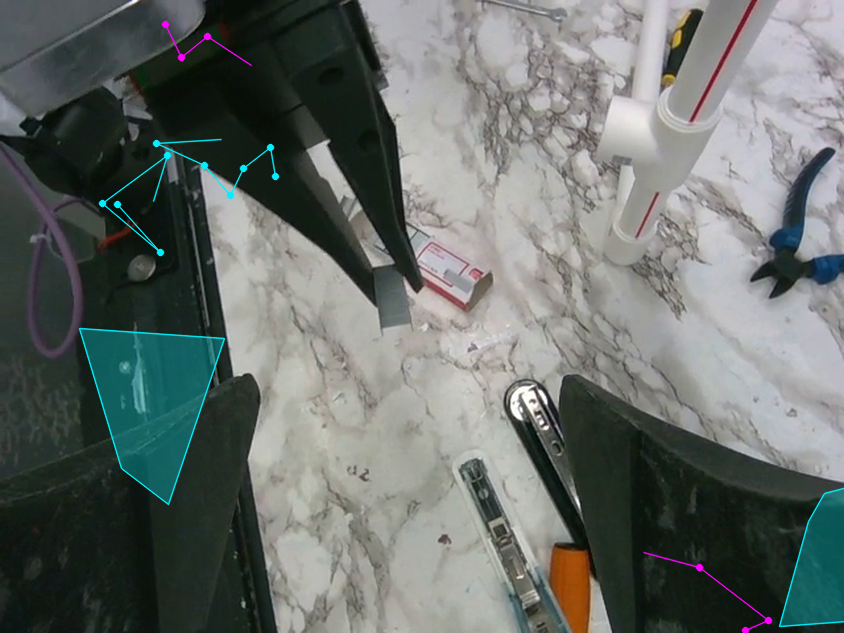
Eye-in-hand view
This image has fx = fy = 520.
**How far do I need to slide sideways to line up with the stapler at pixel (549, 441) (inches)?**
Right: 3.8 inches.

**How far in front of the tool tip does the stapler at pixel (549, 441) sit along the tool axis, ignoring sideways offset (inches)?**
3.7 inches.

